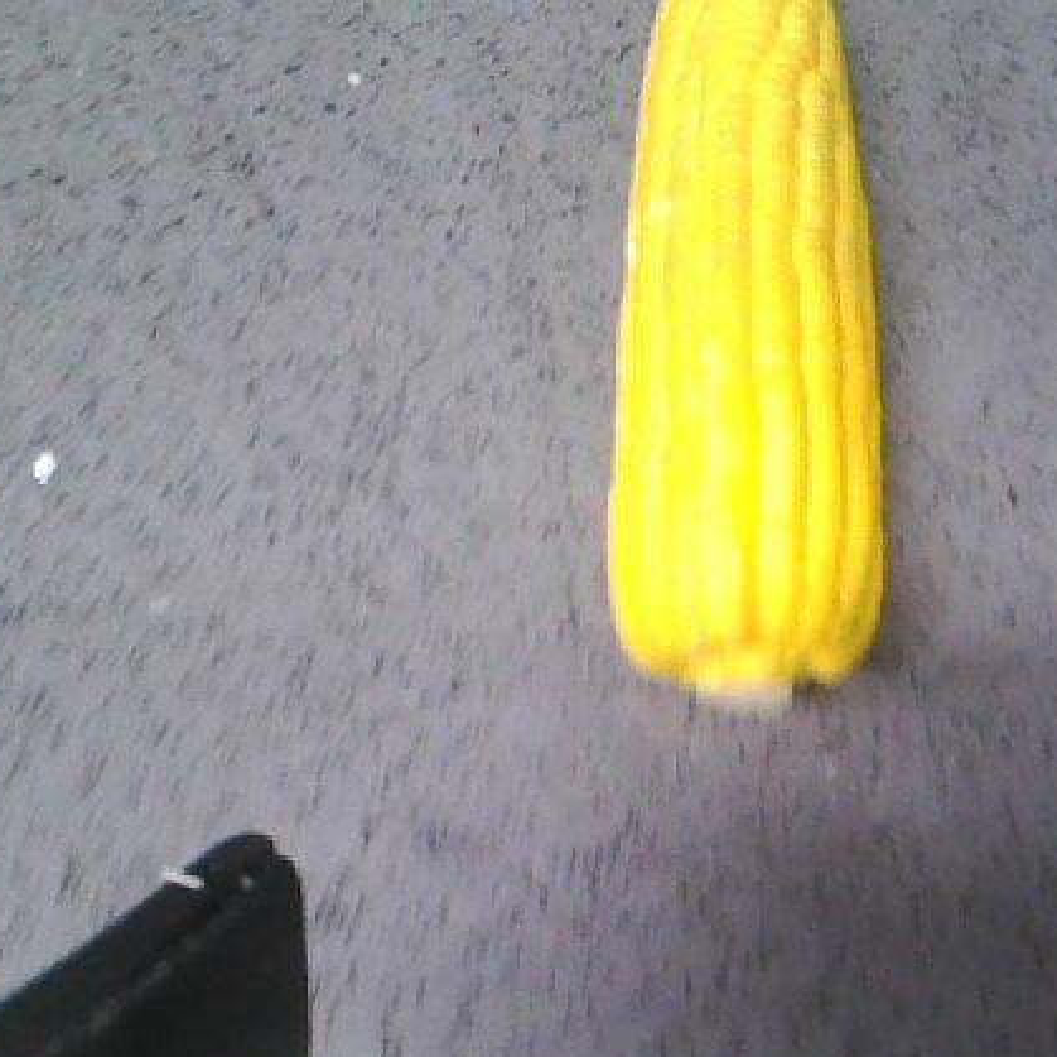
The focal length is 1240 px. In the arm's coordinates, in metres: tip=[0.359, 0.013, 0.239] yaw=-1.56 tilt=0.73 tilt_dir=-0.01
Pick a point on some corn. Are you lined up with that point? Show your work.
Corn: pixel (745, 510)
Spot straight below the gripper: (700, 993)
Error right in the picture: about 0.009 m
Error up in the picture: about 0.077 m
Picture right, in the arm's axes = (cos(yaw), sin(yaw)) = (cos(-1.56), sin(-1.56)) = (0.011, -1.000)
Picture up, in the arm's axes = (-sin(yaw), cos(yaw)) = (1.000, 0.011)
Move = error right * picture right + error up * picture up = 0.009 * (0.011, -1.000) + 0.077 * (1.000, 0.011) = (0.077, -0.008) m
Target = tip + move = (0.359, 0.013) + (0.077, -0.008) = (0.436, 0.005) m
Distance to move = sqrt(0.077^2 + (-0.008)^2) = 0.077 m
Lined up (within 0.02 m)? 0.077 >= 0.02, so no
